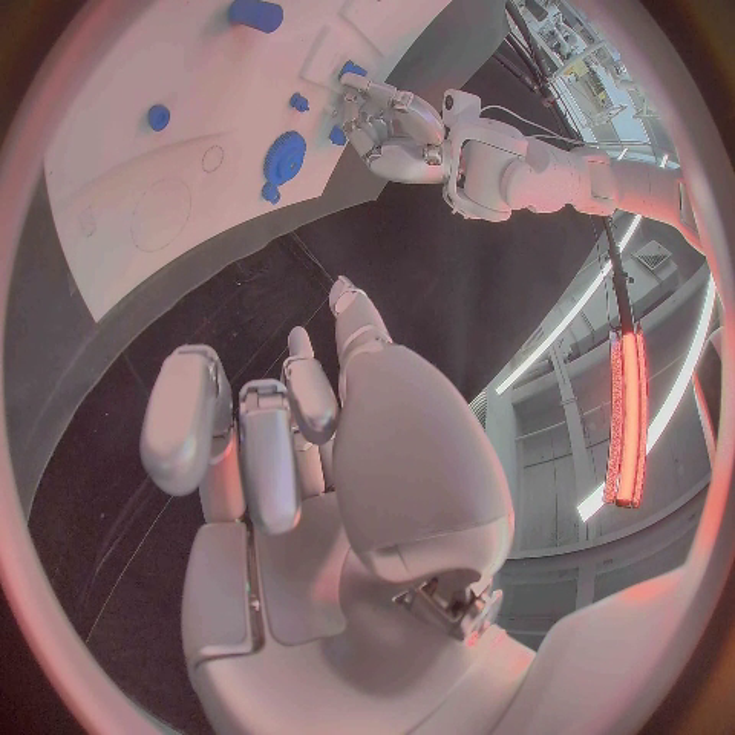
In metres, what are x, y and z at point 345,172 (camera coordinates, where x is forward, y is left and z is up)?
(0.367, 0.033, 0.334)

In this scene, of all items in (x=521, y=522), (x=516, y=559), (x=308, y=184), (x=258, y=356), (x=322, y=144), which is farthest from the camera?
(x=521, y=522)

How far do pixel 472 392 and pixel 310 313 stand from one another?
109.9 centimetres

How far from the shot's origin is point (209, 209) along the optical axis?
16.6 centimetres

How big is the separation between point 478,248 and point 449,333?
15.91 inches

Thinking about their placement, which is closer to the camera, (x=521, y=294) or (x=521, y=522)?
(x=521, y=294)

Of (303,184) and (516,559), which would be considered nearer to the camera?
(303,184)

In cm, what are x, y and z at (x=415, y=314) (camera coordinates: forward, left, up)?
(107.8, -29.6, 22.6)

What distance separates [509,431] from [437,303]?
2.15 meters

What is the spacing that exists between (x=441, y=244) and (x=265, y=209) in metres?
0.88

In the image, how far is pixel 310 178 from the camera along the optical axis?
0.29 metres

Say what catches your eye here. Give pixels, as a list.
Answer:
- board [138,184]

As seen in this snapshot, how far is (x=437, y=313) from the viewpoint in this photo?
3.479 ft

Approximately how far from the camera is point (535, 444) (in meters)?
2.15

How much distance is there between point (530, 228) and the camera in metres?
0.76

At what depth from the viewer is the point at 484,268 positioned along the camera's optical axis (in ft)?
2.98

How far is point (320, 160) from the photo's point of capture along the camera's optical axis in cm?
27.2

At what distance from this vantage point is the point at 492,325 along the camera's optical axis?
3.412 feet
